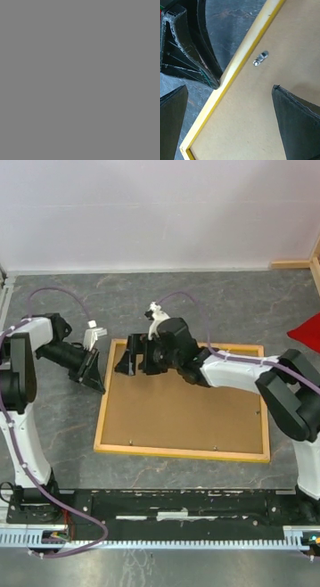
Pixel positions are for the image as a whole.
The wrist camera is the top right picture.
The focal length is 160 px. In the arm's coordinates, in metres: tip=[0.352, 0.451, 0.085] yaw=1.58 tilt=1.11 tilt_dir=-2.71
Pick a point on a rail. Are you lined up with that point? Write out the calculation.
Rail: at (249, 40)
Spot straight below the gripper: (261, 87)
Gap right in the picture ≈ -0.008 m
Gap up in the picture ≈ 0.056 m
Picture right, in the arm's axes = (cos(yaw), sin(yaw)) = (cos(1.58), sin(1.58)) = (-0.009, 1.000)
Picture up, in the arm's axes = (-sin(yaw), cos(yaw)) = (-1.000, -0.009)
Move = gap right · picture right + gap up · picture up = -0.008 · (-0.009, 1.000) + 0.056 · (-1.000, -0.009) = (-0.056, -0.009) m
Goal = tip + move = (0.352, 0.451) + (-0.056, -0.009) = (0.296, 0.442) m
Distance to move = √((-0.056)² + (-0.009)²) = 0.057 m
Lined up (within 0.02 m)? 0.057 ≥ 0.02, so no
